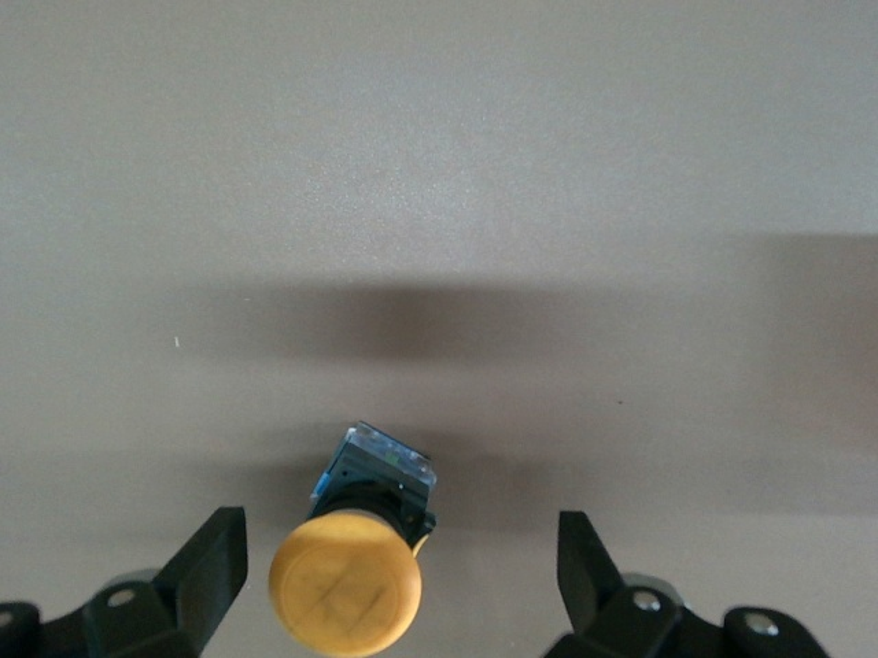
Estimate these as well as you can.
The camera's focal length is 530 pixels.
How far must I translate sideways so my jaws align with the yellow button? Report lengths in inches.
0.5 left
